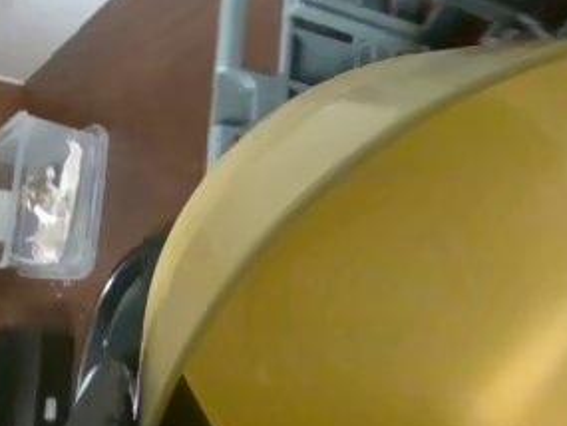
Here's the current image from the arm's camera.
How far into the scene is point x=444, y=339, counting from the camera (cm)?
The camera is 17.5 cm from point x=444, y=339.

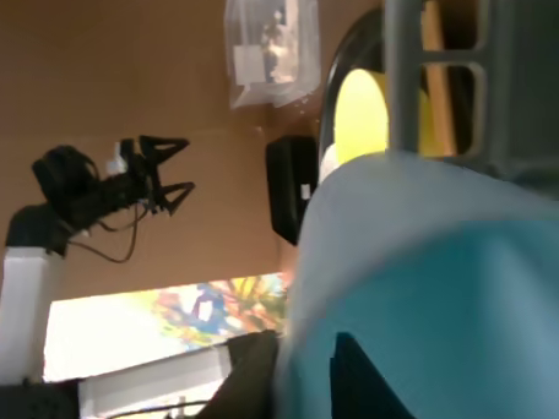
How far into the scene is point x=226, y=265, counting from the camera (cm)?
The camera is 111.1 cm from point x=226, y=265.

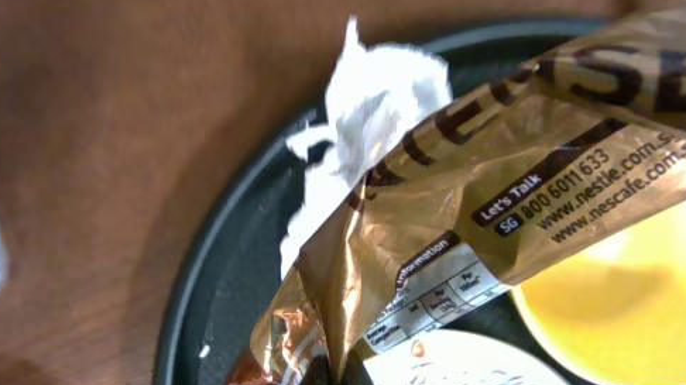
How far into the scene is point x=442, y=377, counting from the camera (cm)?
The camera is 21.7 cm from point x=442, y=377.

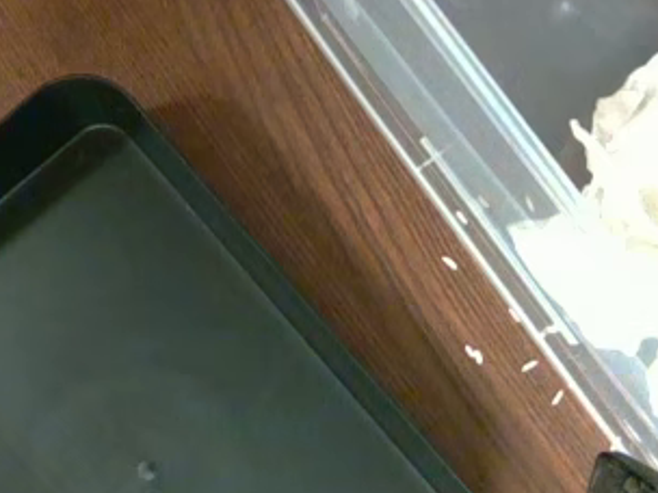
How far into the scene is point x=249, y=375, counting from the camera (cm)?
The camera is 29.2 cm from point x=249, y=375.

